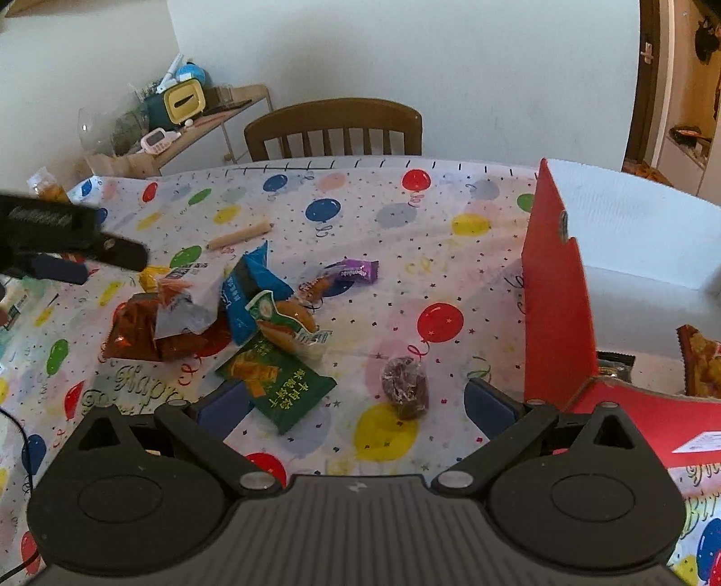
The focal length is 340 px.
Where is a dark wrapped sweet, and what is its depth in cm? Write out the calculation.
Location: (406, 383)
Edges: (383, 392), (427, 384)
Span in pixels = sqrt((427 - 383)**2 + (392 - 384)**2) = 45 px
Real span ~ 2.8 cm
Depth = focal length * real span / span in pixels = 340 * 2.8 / 45 = 21.2 cm
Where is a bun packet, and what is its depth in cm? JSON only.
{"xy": [289, 325], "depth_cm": 22.7}
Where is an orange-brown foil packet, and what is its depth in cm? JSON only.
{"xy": [135, 334], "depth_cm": 23.4}
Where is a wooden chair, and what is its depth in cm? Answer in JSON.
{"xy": [334, 126], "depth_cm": 73.9}
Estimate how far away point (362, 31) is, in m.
0.79
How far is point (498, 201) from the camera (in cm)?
36.9
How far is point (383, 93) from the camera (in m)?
0.94
